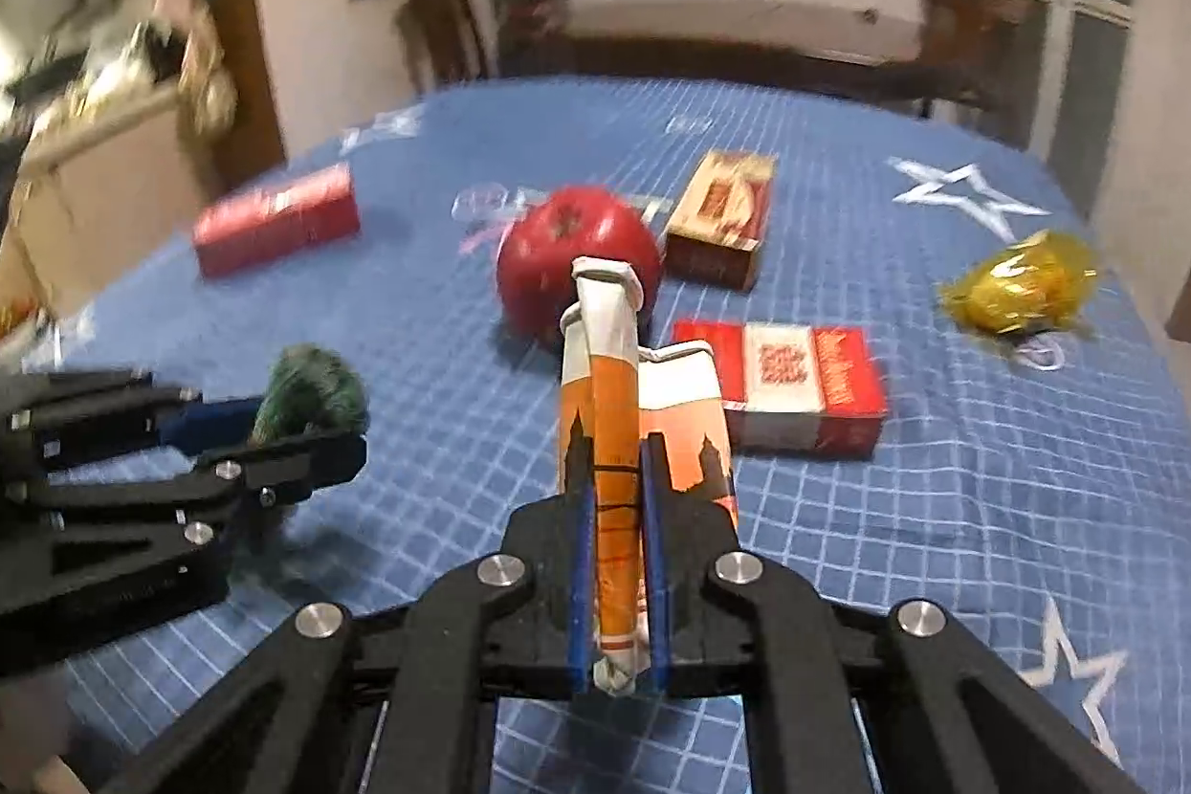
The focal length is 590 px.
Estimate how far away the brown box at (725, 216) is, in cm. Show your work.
Real span ≈ 5.5 cm
Endpoints: (675, 206), (766, 225)
Span in pixels = √((766 - 675)² + (225 - 206)²) = 93 px
Depth = focal length · real span / span in pixels = 590 · 5.5 / 93 = 34.9 cm
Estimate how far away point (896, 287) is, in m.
0.319
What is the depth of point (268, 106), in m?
1.228
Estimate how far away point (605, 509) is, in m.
0.109
